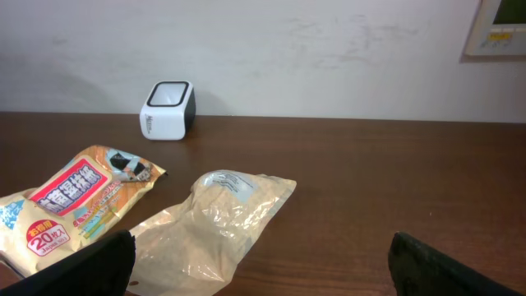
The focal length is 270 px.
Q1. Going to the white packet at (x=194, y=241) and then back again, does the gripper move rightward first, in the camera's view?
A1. No.

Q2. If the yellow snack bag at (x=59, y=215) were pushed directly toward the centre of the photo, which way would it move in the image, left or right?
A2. Right.

